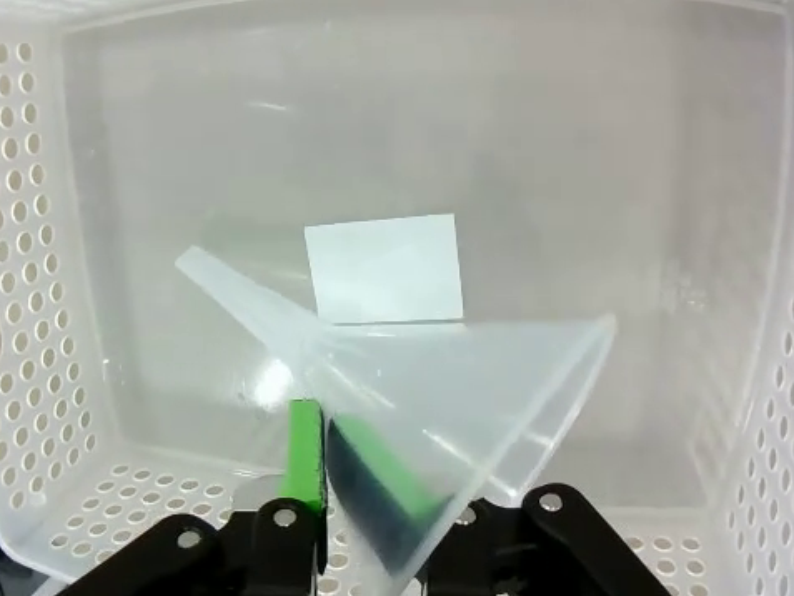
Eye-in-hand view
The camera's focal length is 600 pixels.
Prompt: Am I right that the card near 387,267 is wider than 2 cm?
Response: Yes.

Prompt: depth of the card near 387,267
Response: 194 mm.

